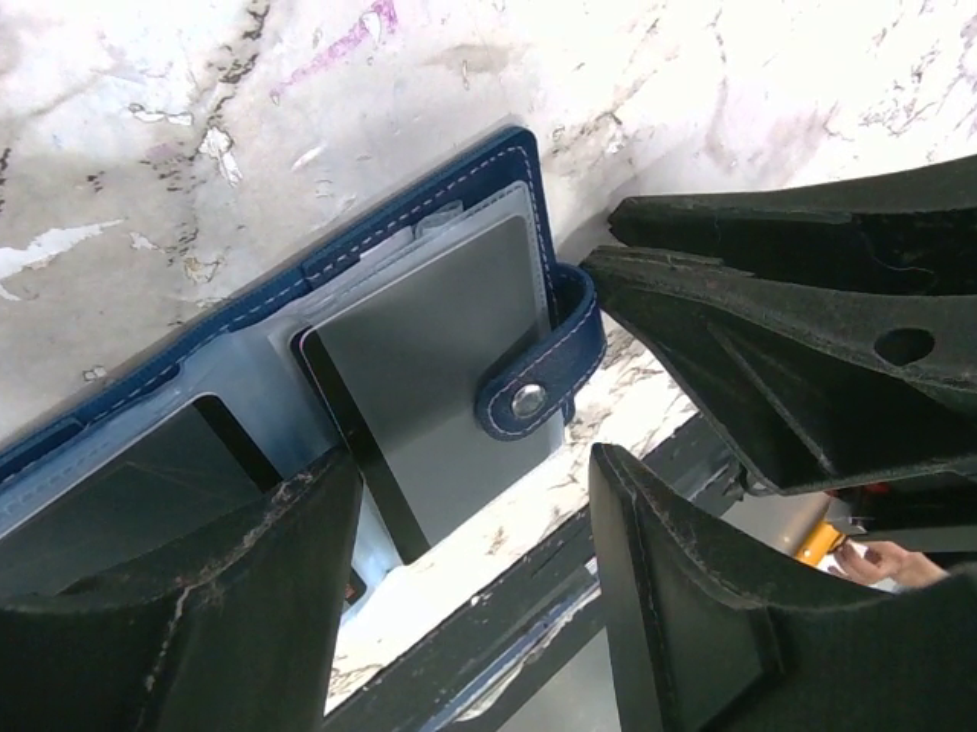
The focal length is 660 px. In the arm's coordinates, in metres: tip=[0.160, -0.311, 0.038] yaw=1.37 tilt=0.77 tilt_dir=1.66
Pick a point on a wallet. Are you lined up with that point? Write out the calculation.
Wallet: at (222, 359)
Spot straight below the gripper: (438, 425)
Offset right in the image ~ -0.040 m
Offset up in the image ~ 0.038 m
Image right, in the arm's axes = (cos(yaw), sin(yaw)) = (cos(1.37), sin(1.37)) = (0.199, 0.980)
Image up, in the arm's axes = (-sin(yaw), cos(yaw)) = (-0.980, 0.199)
Move = offset right * image right + offset up * image up = -0.040 * (0.199, 0.980) + 0.038 * (-0.980, 0.199) = (-0.045, -0.032) m
Goal = tip + move = (0.160, -0.311) + (-0.045, -0.032) = (0.115, -0.343) m
Length of the move = sqrt((-0.045)**2 + (-0.032)**2) = 0.055 m
Lined up (within 0.02 m)? 0.055 >= 0.02, so no
